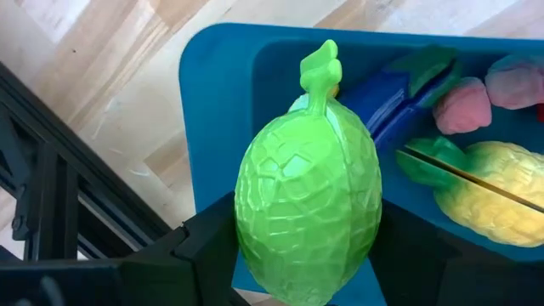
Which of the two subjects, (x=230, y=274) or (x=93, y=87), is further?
(x=93, y=87)

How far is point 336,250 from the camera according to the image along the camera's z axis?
0.077 meters

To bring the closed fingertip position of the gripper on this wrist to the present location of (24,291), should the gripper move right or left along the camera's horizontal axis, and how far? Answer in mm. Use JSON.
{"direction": "left", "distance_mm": 43}

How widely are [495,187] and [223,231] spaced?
0.132 metres

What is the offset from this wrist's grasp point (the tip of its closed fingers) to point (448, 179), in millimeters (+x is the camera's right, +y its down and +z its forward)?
(80, -7, 32)

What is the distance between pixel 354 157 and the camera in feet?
0.249

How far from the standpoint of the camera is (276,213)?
7.6cm

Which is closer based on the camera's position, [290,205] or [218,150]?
[290,205]

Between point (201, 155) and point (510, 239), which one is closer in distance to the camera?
point (510, 239)

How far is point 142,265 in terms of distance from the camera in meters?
0.041

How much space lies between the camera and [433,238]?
0.068m

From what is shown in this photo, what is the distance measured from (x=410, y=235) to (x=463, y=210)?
3.70 inches

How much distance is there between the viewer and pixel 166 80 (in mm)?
220

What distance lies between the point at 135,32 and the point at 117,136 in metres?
0.093

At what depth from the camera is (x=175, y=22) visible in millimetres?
199

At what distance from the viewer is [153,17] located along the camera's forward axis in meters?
0.198

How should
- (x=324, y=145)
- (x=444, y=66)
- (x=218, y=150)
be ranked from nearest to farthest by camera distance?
(x=324, y=145), (x=444, y=66), (x=218, y=150)

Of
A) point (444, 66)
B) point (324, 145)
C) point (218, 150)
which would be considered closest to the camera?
point (324, 145)

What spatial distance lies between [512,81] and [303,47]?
4.10 inches

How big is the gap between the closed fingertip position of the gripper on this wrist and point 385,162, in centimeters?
9.3

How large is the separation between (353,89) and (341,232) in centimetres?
9.0

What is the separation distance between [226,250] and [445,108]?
0.414 ft

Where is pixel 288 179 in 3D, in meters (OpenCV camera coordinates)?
(0.004, 0.006, 0.074)

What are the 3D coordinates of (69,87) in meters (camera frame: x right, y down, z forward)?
(-0.170, -0.057, 0.226)

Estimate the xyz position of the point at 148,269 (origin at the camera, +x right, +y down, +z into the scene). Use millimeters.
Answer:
(-19, 18, 42)

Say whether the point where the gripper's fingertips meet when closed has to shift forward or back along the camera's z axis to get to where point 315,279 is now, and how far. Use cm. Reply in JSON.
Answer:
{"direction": "back", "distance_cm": 2.8}

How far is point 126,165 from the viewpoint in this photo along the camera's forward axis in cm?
25.7
